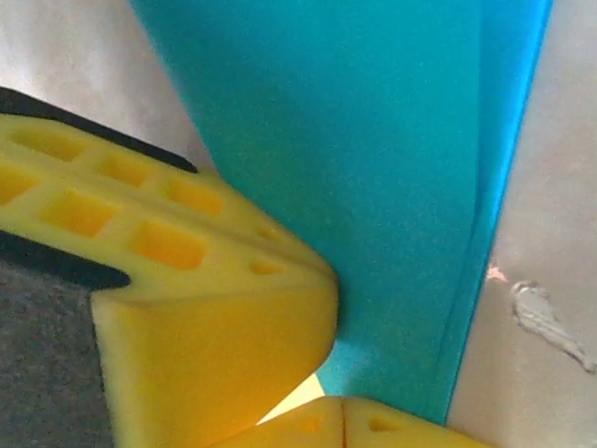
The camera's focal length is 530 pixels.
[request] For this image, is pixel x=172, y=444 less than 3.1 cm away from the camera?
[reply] nope
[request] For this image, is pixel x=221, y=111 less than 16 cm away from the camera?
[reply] yep
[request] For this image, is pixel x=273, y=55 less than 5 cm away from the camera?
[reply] nope
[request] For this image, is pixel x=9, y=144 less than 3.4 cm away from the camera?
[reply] nope
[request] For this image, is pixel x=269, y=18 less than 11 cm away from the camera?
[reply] yep
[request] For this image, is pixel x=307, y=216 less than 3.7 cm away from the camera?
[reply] nope
